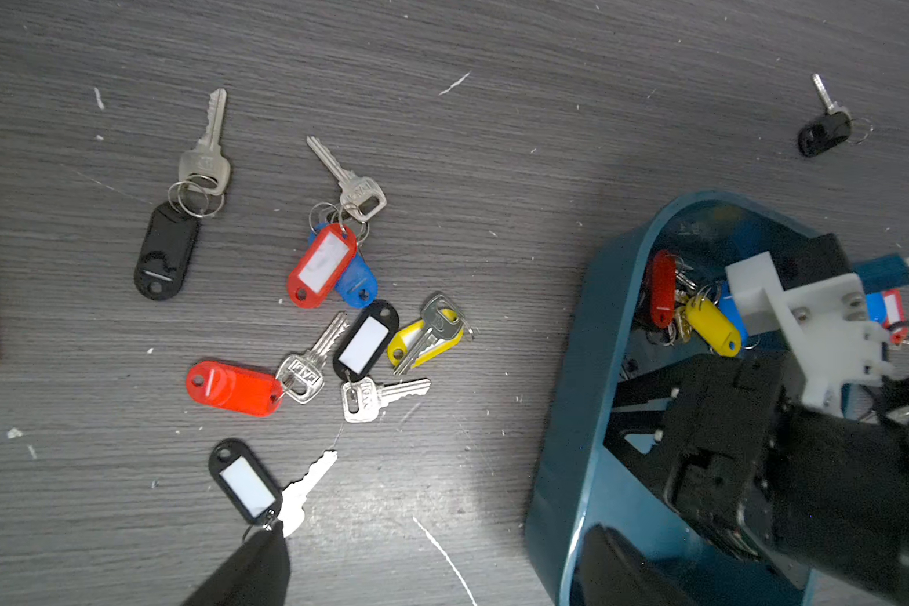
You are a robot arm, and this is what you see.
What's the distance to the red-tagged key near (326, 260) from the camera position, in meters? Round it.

0.21

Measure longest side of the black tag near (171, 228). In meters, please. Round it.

0.04

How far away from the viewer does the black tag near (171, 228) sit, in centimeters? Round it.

20

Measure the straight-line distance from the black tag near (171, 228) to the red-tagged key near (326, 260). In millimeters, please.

79

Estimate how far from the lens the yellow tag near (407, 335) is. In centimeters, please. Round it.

23

